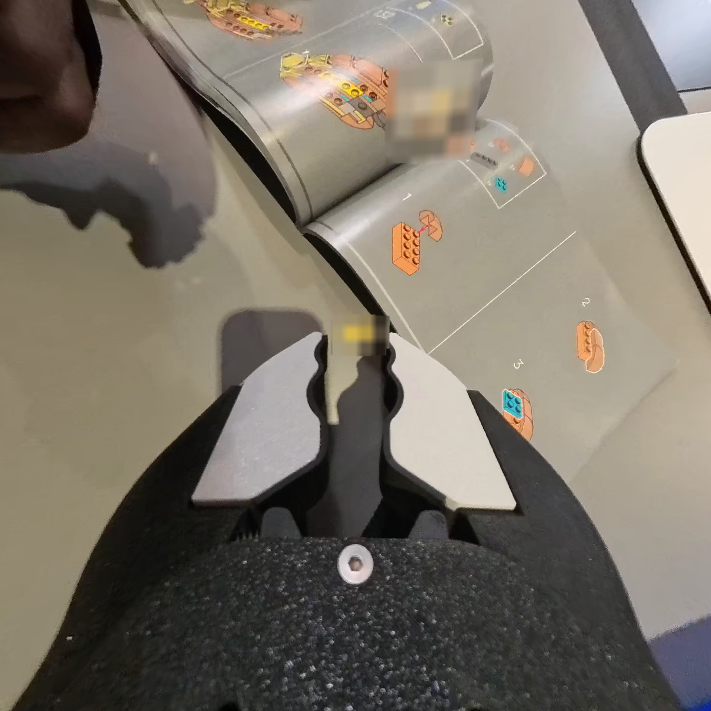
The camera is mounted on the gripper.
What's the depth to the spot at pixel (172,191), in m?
0.152 meters.
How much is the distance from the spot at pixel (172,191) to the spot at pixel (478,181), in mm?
156 millimeters.
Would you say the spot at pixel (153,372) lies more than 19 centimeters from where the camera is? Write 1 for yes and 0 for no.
0
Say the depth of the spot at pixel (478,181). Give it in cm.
15.2 centimeters.
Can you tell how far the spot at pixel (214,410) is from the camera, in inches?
3.3 inches.
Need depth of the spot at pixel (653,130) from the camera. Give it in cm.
19.9 centimeters.
